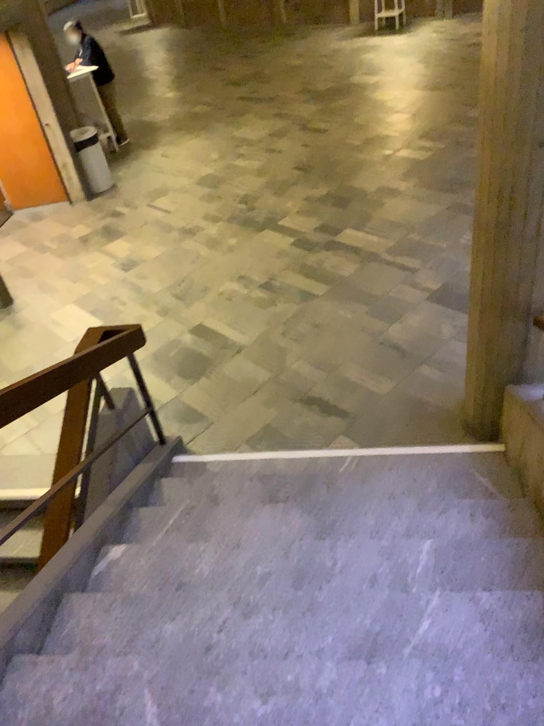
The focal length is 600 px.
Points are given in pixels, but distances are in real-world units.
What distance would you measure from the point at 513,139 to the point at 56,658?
8.57ft

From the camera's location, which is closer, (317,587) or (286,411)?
(317,587)

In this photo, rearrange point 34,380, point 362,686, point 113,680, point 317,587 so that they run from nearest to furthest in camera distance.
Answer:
point 362,686 → point 113,680 → point 317,587 → point 34,380

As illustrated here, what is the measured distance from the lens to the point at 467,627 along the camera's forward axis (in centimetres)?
201

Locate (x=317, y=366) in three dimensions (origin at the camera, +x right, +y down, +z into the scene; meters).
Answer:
(0.34, 0.08, 4.43)

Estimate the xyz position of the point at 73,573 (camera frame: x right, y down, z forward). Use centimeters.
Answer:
(-81, 89, 248)

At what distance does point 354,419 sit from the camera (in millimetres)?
3910

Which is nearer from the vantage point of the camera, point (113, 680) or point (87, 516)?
point (113, 680)

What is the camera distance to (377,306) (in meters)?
4.93

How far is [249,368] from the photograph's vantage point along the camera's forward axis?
4523 mm

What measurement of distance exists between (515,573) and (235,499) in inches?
54.9

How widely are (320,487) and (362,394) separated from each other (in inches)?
43.4

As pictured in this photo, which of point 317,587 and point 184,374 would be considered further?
point 184,374

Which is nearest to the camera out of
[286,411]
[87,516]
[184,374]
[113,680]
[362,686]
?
[362,686]

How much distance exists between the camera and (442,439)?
366cm

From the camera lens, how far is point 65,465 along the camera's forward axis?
9.64ft

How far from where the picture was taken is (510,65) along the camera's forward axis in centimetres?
232

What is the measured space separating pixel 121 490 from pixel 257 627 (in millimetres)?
1329

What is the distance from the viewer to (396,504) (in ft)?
9.48

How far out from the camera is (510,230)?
2691mm

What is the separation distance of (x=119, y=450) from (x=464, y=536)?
200cm

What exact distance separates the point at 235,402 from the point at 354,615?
2.27m

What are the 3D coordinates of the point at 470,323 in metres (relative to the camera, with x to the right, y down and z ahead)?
(1.02, -0.16, 3.07)
